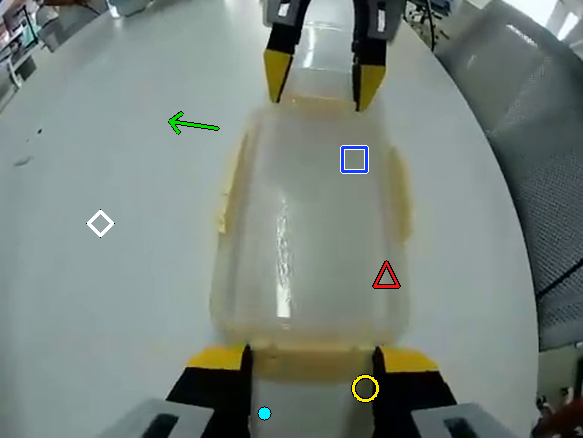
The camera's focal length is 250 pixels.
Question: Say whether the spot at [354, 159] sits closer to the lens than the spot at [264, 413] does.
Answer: No

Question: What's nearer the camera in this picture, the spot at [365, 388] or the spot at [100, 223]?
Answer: The spot at [365, 388]

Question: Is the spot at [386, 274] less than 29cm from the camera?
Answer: Yes

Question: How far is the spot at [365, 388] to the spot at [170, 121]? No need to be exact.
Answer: 25cm

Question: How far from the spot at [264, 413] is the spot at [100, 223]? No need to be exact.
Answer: 17cm

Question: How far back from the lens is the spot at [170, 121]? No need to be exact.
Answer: 20cm

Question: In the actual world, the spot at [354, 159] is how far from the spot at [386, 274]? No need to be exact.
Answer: 9cm

